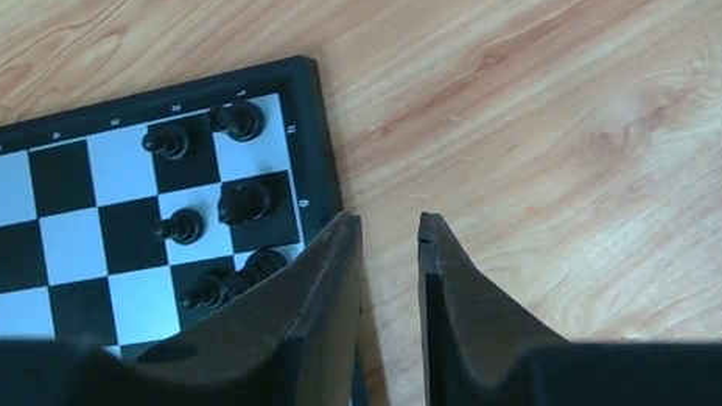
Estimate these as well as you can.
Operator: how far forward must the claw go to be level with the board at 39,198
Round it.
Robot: 10 cm or so.
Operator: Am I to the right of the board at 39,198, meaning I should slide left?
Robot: yes
